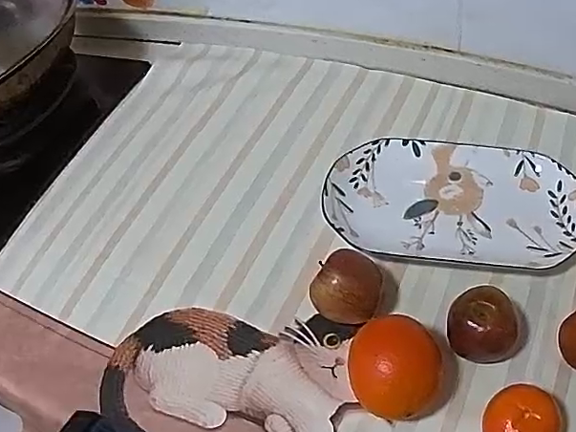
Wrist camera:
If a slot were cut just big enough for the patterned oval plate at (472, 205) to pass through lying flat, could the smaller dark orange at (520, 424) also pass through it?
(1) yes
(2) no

(1)

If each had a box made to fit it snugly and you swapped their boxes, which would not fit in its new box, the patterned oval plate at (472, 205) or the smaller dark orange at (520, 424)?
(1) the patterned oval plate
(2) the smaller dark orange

(1)

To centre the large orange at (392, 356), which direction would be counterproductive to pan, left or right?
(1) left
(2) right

(1)

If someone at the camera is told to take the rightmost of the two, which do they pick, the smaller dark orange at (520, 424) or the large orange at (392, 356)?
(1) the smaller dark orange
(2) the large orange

(1)

